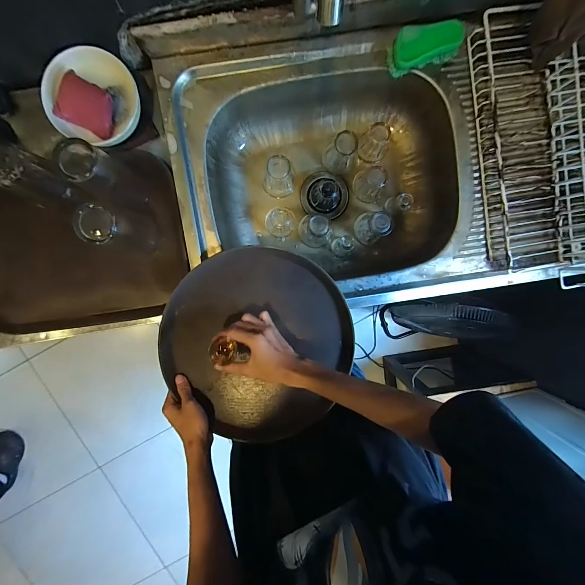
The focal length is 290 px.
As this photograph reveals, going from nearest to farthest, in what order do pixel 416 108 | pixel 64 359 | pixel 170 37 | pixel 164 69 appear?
pixel 170 37, pixel 164 69, pixel 416 108, pixel 64 359

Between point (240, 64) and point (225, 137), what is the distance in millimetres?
125

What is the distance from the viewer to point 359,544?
236 millimetres

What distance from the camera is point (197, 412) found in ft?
1.581

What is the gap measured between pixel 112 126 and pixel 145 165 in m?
0.070

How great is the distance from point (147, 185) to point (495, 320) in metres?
1.046

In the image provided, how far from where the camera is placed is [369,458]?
1.308 feet

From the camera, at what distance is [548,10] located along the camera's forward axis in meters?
0.425

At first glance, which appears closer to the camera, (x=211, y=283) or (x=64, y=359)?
(x=211, y=283)

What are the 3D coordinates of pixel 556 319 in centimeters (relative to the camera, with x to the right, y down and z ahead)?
(70.3, 7.1, 76.8)

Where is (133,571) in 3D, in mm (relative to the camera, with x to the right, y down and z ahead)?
(-862, 1517, 1567)

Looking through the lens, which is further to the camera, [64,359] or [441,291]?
[64,359]

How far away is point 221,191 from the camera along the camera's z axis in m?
0.608

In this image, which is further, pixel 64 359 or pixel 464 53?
pixel 64 359

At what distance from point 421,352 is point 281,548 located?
1.193 meters

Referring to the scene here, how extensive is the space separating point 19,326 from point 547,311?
4.051 feet

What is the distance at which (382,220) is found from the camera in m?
0.596

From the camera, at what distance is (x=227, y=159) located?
60.9cm

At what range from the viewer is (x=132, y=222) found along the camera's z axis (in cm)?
55.2

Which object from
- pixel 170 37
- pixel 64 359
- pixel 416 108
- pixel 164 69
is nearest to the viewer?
pixel 170 37

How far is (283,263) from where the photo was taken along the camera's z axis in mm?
533

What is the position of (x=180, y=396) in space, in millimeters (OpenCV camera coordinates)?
(-193, 180, 498)

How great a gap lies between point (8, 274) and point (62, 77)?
0.356 meters
